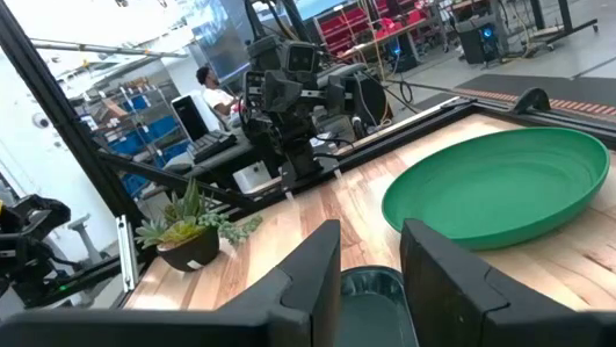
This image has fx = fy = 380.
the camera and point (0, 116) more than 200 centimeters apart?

yep

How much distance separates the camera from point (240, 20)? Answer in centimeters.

94.4

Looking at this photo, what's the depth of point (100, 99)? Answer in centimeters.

379.5

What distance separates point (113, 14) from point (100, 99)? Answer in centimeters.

87.4

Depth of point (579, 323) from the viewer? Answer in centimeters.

3.7

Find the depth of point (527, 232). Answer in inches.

13.0

